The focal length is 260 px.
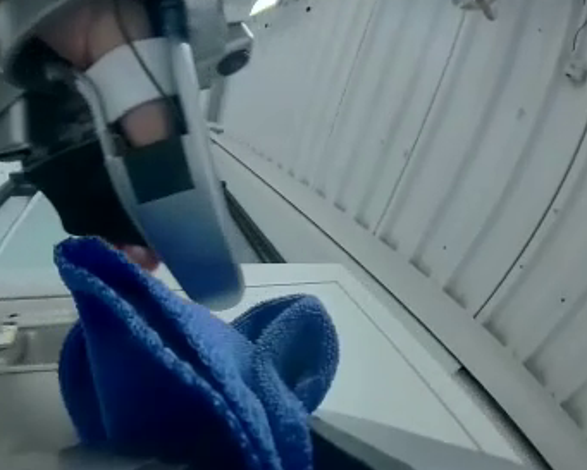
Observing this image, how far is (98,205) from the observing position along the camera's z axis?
103mm

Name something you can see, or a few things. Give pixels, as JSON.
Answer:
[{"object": "blue cloth", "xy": [195, 372]}]

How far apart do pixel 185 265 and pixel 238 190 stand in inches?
108.34

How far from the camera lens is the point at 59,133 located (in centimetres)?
9.0

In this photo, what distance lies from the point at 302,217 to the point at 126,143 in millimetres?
1739

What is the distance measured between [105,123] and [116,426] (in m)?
0.100

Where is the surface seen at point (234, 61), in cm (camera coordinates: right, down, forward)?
(-2.8, -8.9, 12.1)

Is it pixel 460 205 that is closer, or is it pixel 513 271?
pixel 513 271

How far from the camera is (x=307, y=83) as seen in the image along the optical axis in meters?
2.262

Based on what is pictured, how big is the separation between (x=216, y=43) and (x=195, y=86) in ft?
0.166

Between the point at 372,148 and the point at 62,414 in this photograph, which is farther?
the point at 372,148

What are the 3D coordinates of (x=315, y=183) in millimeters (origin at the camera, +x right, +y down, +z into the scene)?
(179, -414, 2088)

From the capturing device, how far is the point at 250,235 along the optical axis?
7.577ft

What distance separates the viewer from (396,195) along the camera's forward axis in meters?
1.449

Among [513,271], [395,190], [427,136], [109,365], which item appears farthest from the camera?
[395,190]

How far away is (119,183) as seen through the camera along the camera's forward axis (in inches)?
2.85

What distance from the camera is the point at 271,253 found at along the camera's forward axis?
6.588 ft

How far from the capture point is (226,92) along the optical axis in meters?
4.220
